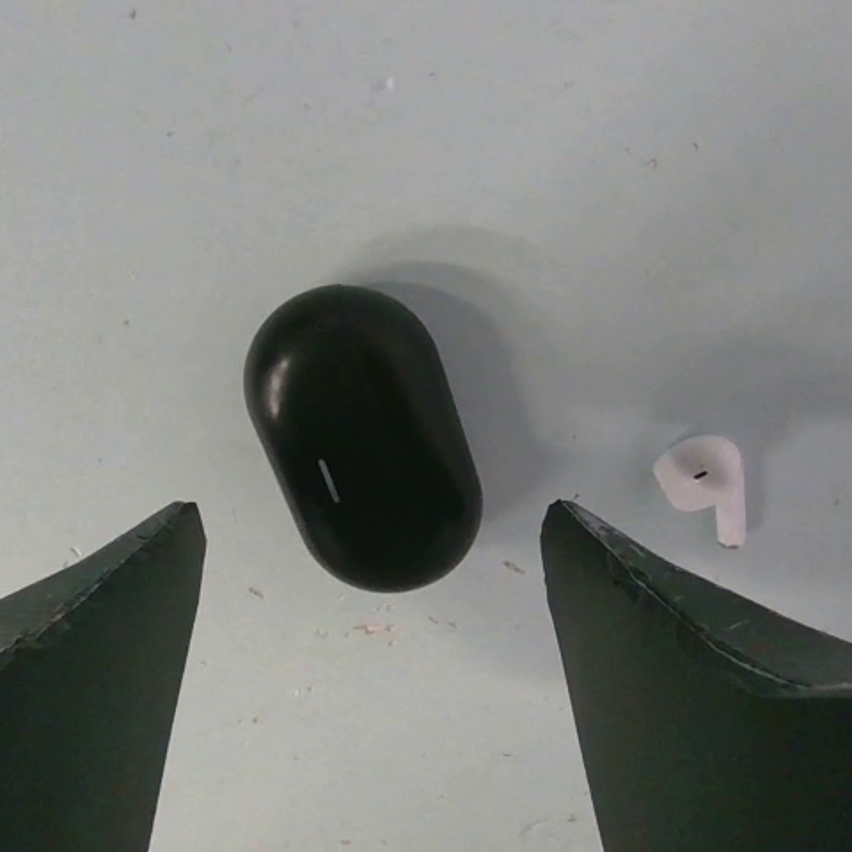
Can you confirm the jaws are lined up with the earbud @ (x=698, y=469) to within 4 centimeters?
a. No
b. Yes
a
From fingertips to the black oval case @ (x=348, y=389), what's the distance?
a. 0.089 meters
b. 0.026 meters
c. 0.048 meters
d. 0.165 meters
b
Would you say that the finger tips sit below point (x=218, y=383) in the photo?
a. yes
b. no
a
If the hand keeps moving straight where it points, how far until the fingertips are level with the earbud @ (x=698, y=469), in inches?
0.6 inches
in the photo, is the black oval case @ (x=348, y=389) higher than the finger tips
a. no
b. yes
b
